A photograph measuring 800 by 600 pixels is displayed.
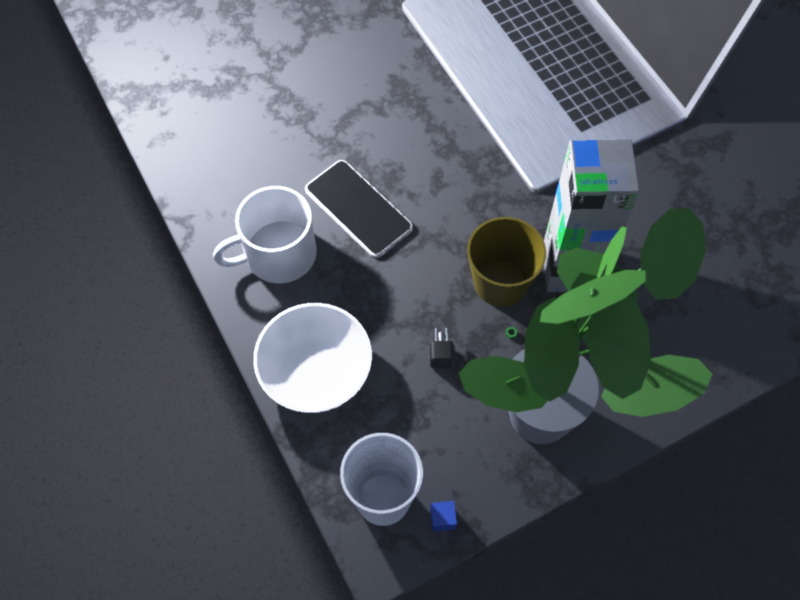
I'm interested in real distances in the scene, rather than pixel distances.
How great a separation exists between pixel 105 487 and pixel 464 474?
3.075 feet

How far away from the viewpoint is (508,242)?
3.948 ft

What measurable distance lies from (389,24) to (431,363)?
1.727 ft

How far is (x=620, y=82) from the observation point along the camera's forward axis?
52.85 inches

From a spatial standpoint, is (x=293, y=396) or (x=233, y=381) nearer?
(x=293, y=396)

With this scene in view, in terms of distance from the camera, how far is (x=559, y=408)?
3.467 feet

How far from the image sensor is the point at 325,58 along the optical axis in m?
1.378

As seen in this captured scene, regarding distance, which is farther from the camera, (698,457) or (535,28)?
(698,457)

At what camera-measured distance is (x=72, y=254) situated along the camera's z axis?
2.027 metres

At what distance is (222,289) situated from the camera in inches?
48.11

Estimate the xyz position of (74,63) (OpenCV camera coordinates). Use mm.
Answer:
(-734, -533, 2241)

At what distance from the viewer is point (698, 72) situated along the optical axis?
1.272 meters

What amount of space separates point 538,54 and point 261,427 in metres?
0.886

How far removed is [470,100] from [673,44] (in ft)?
0.893

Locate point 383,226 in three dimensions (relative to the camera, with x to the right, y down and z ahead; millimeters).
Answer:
(-21, -93, 1251)

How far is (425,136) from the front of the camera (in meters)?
1.321

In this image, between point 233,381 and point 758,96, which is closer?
point 758,96

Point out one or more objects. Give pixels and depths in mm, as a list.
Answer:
- cup [381,477]: 1114 mm
